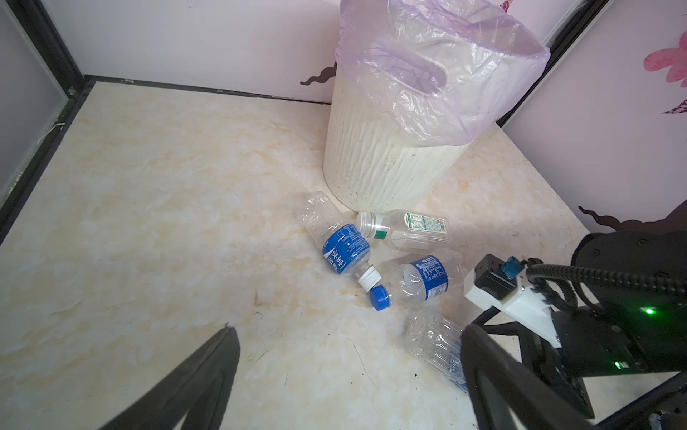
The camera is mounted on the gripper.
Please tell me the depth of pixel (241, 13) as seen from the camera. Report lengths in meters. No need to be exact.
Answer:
0.49 m
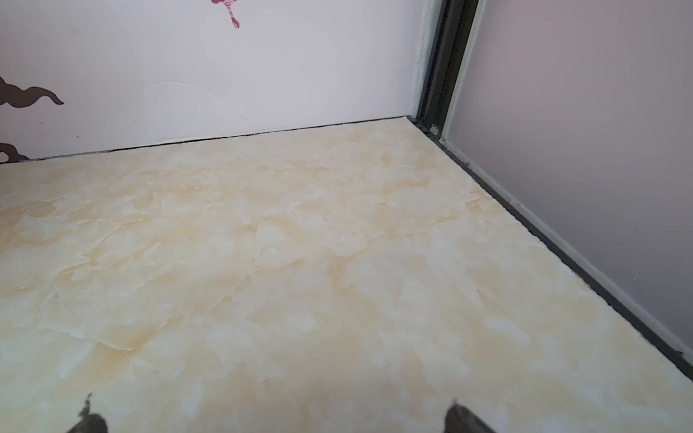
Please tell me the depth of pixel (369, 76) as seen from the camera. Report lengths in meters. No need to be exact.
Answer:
0.49 m
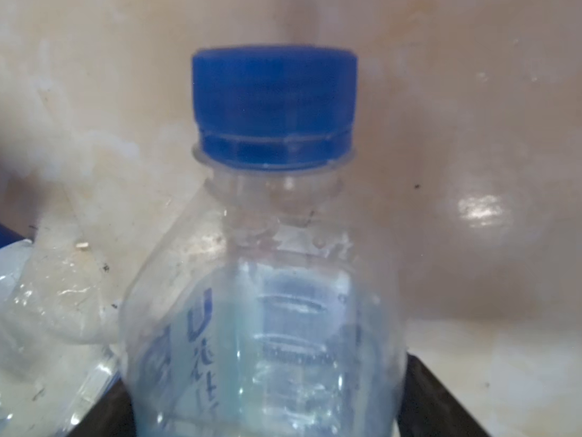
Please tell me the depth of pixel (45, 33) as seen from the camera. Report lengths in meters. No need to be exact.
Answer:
0.10 m
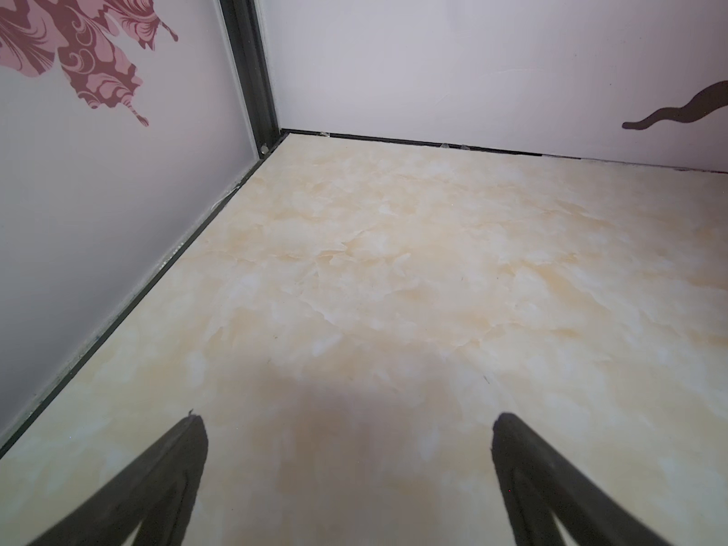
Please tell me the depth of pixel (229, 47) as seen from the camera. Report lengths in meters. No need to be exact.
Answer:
0.37 m
